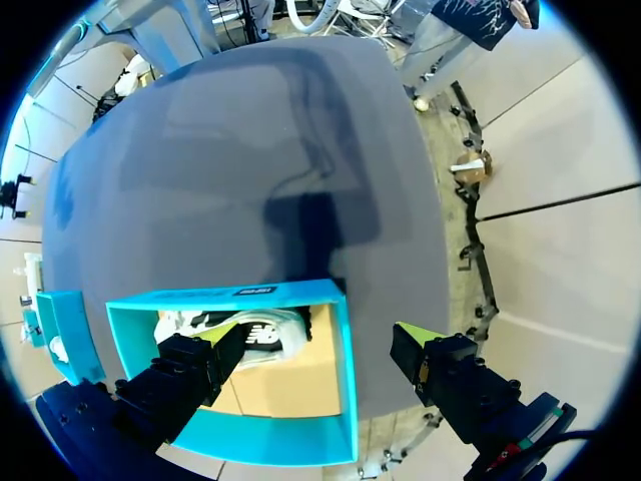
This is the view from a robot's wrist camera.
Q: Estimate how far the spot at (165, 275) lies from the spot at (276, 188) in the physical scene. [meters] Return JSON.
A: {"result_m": 0.281}
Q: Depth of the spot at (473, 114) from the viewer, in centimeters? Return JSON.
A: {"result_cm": 111.6}
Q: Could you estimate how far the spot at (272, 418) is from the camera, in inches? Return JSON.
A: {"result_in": 12.8}
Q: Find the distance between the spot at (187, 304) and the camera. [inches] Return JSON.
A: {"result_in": 8.3}
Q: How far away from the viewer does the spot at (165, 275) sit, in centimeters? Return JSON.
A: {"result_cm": 34.0}
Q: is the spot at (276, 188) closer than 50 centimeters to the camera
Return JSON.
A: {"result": true}
